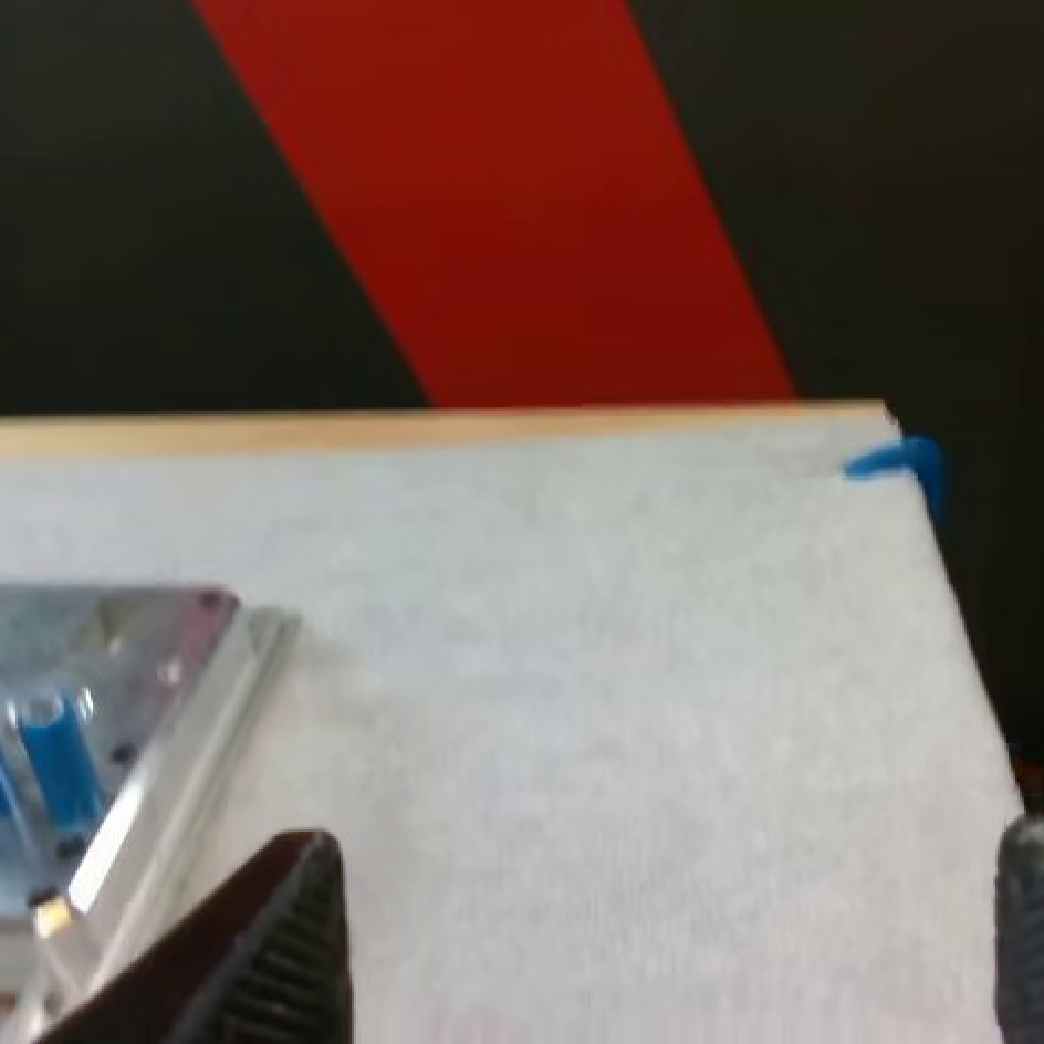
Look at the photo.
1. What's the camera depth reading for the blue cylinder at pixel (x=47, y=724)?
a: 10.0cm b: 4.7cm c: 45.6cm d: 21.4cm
c: 45.6cm
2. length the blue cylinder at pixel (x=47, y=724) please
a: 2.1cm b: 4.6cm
b: 4.6cm
